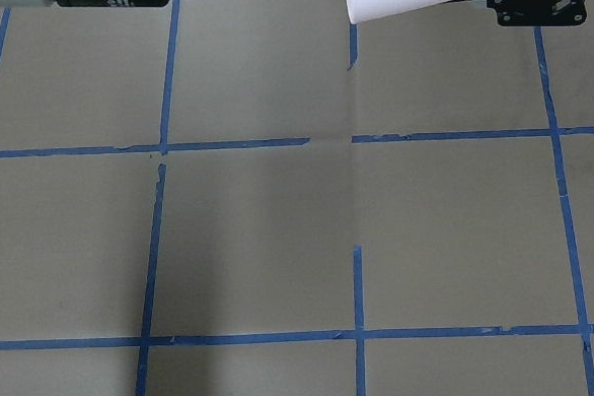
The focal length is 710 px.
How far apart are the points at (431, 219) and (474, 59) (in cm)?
22.8
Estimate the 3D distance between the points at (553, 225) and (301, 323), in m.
0.313
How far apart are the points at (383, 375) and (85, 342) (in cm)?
33.6
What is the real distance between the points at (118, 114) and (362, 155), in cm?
32.2
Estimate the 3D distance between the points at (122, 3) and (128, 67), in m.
0.597
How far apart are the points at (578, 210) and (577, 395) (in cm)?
20.7
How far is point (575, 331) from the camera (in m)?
0.774
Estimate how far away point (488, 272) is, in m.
0.804
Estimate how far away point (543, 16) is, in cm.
47.3
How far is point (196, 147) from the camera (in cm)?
89.7
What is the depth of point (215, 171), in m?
0.874
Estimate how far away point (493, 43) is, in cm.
93.2
